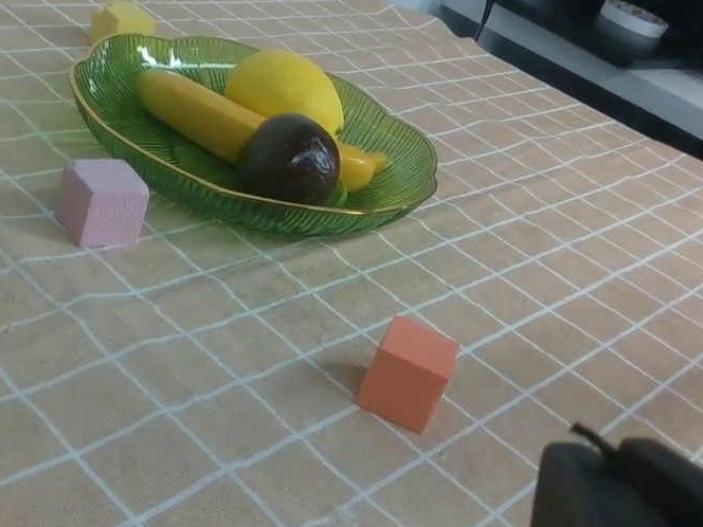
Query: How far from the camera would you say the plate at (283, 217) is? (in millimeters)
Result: 562 millimeters
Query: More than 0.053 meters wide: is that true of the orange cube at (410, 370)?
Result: no
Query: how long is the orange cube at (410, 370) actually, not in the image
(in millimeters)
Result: 49 millimeters
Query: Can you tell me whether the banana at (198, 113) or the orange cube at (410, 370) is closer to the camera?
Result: the orange cube
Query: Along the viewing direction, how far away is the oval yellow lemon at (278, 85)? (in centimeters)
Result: 62.8 centimeters
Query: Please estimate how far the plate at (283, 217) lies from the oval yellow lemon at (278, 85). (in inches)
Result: 4.4 inches
